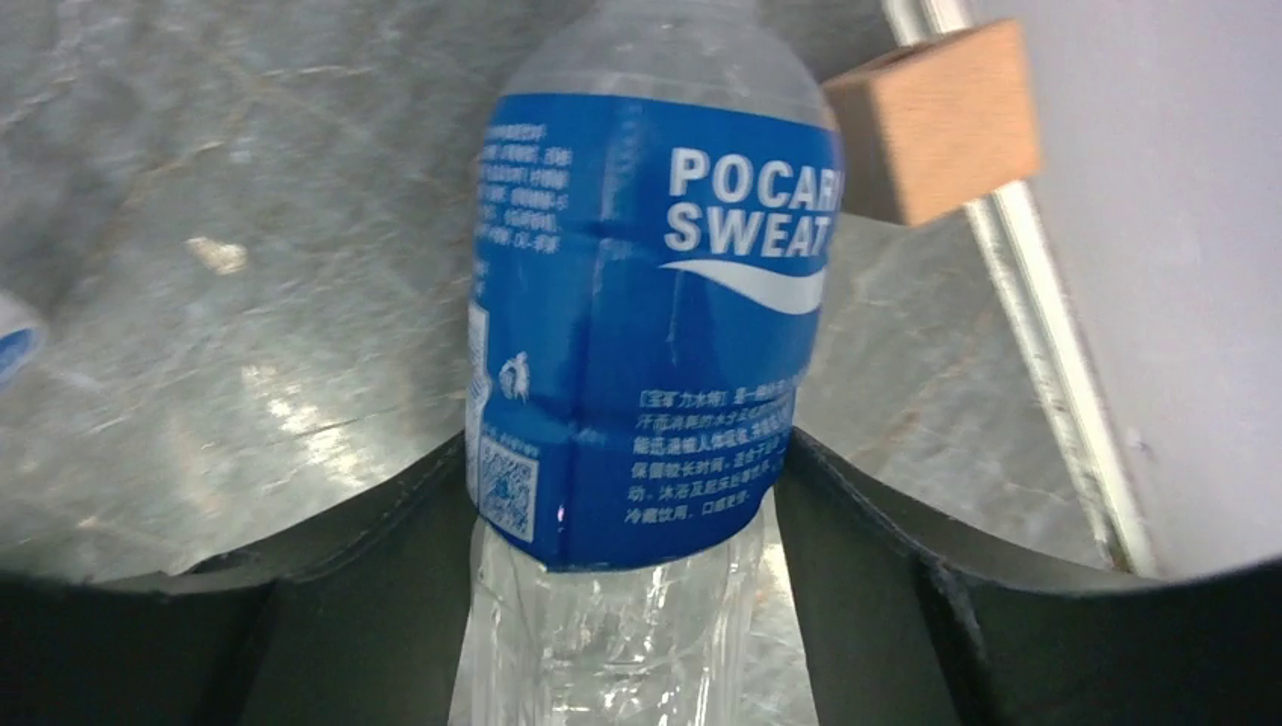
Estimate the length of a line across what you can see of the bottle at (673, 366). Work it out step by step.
Actual size ≈ 5.2 cm
Opposite edges: (470, 352), (801, 376)
Size in the image = √((801 - 470)² + (376 - 352)²) = 332 px
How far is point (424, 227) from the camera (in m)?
0.141
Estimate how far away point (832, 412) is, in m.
0.173
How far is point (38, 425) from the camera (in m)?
0.140
